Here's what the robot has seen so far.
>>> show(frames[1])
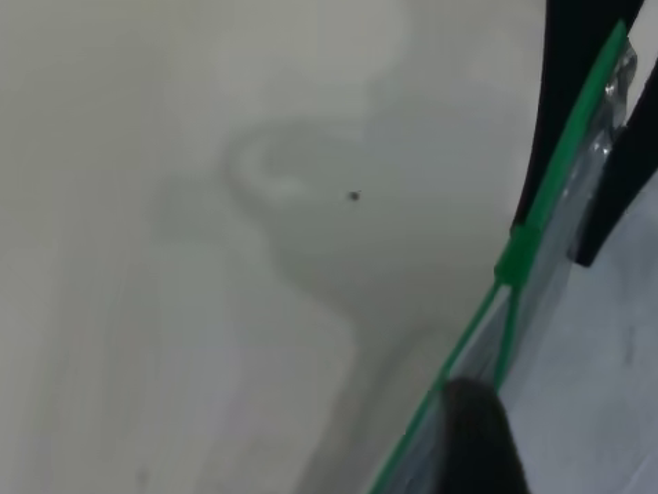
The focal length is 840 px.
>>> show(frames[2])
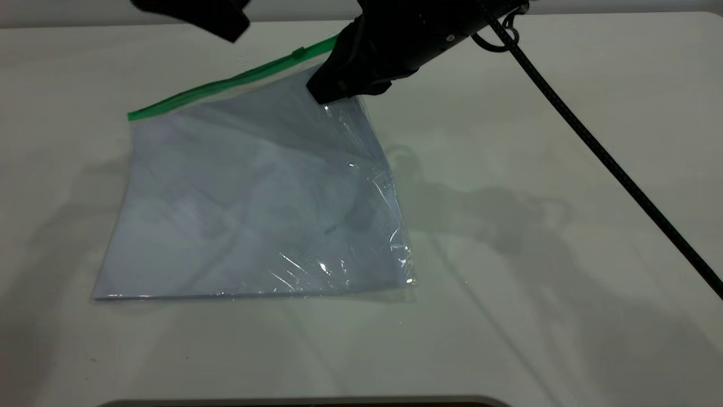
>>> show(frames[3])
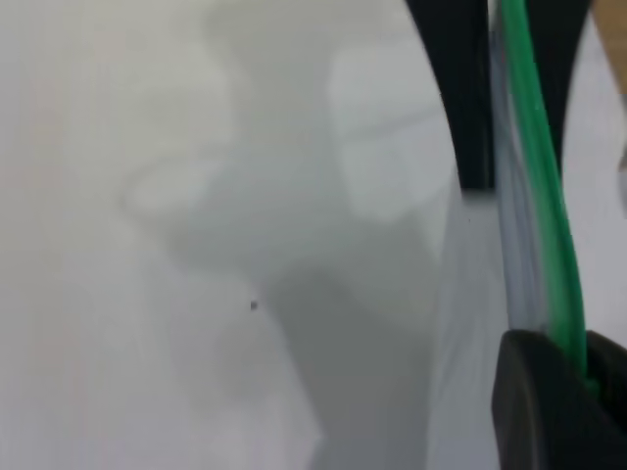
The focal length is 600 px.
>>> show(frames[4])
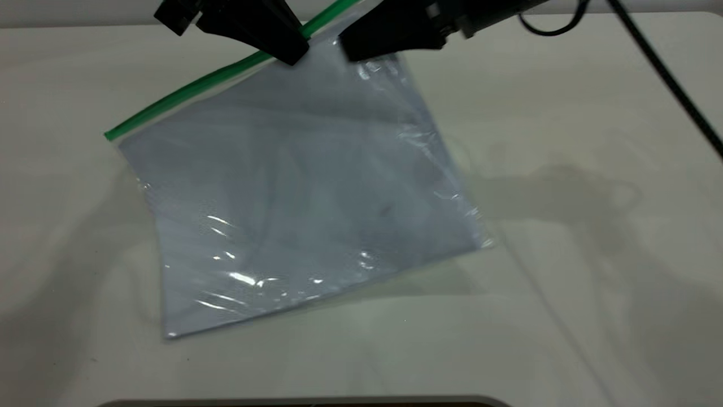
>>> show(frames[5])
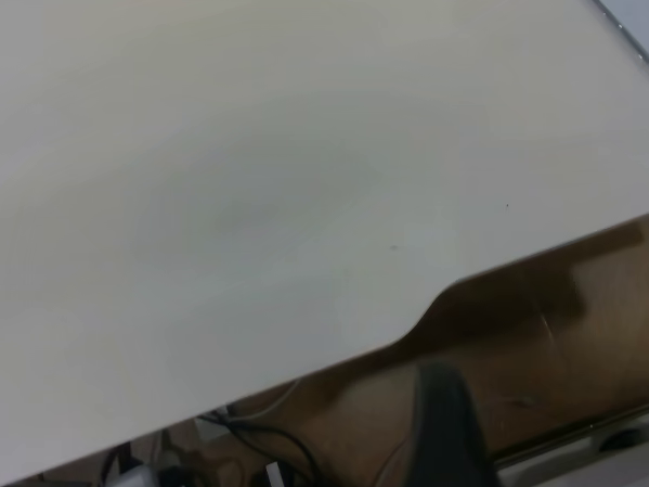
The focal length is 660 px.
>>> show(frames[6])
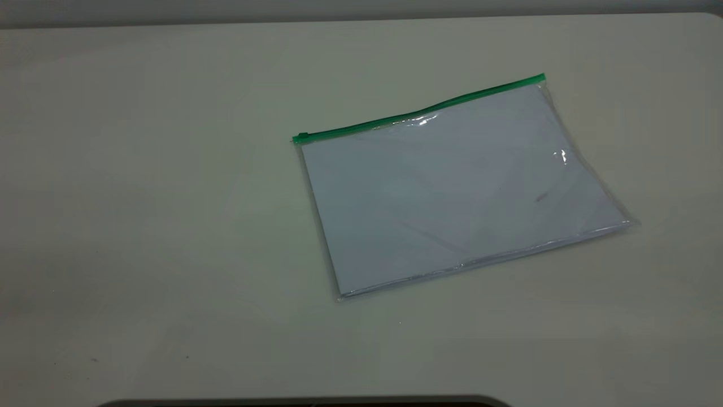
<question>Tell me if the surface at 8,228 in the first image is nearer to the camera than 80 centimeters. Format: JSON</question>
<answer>{"value": true}</answer>
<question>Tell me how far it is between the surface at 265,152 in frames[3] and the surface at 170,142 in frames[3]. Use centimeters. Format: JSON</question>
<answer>{"value_cm": 5.7}</answer>
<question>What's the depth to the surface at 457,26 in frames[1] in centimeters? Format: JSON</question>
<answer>{"value_cm": 40.6}</answer>
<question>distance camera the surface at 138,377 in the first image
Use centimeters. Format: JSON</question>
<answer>{"value_cm": 32.9}</answer>
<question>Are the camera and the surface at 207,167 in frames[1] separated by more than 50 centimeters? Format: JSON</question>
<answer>{"value": false}</answer>
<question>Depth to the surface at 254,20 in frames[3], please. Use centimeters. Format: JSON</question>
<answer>{"value_cm": 41.2}</answer>
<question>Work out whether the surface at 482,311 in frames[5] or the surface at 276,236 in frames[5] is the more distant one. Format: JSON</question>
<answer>{"value": "surface at 482,311 in frames[5]"}</answer>
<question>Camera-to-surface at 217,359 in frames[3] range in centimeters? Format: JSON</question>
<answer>{"value_cm": 31.5}</answer>
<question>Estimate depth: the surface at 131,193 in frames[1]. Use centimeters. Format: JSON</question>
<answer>{"value_cm": 35.6}</answer>
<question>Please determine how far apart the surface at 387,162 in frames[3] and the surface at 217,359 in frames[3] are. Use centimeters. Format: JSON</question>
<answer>{"value_cm": 16.3}</answer>
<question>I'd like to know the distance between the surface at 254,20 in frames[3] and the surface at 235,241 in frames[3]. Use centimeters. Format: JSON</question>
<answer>{"value_cm": 16.6}</answer>
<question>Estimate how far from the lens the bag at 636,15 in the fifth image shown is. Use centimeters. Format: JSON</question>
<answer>{"value_cm": 48.8}</answer>
